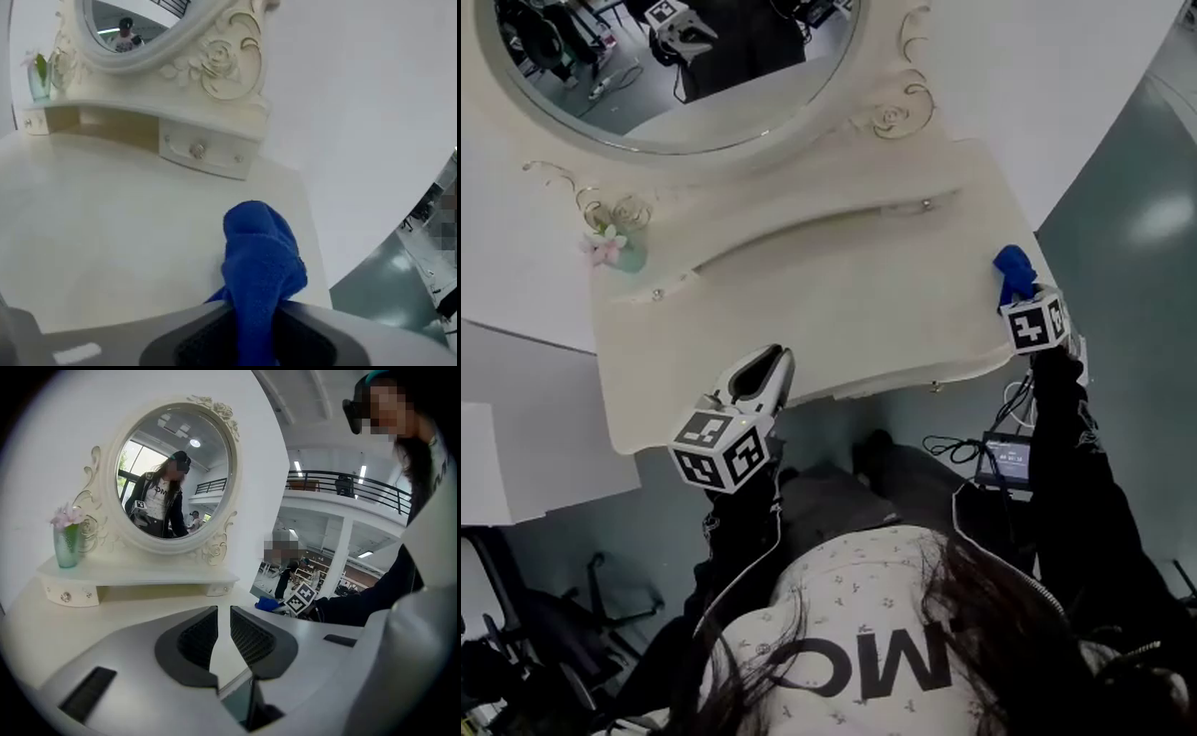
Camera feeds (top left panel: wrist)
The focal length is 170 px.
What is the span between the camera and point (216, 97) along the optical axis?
0.34 m

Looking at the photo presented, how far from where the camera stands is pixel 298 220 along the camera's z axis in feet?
0.79

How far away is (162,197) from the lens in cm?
23.3

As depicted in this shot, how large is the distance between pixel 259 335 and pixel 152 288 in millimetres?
112

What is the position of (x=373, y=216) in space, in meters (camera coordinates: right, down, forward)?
(0.434, 0.084, 0.379)

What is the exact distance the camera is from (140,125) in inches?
15.59

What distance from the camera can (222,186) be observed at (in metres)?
0.28

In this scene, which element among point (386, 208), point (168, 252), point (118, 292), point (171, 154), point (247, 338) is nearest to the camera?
point (247, 338)

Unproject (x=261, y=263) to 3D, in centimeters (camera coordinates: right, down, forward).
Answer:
(1.8, 4.6, 8.7)

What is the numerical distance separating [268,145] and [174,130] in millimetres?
197

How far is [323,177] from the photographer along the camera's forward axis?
1.206 ft

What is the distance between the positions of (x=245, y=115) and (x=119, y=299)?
35.1cm

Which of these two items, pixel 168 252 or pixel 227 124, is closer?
pixel 168 252

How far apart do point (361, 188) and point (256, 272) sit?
1.408 ft

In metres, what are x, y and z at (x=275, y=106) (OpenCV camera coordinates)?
(0.089, -0.156, 0.321)

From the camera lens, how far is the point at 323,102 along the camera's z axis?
295mm

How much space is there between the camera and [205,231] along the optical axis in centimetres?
19.9

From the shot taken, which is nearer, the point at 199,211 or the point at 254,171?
the point at 199,211

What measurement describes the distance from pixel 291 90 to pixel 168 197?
29.2cm

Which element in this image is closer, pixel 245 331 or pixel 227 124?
pixel 245 331

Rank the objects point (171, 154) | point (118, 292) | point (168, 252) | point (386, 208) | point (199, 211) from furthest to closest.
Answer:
point (386, 208), point (171, 154), point (199, 211), point (168, 252), point (118, 292)

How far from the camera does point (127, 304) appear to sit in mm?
115

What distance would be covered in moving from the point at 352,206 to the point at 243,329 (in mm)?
463
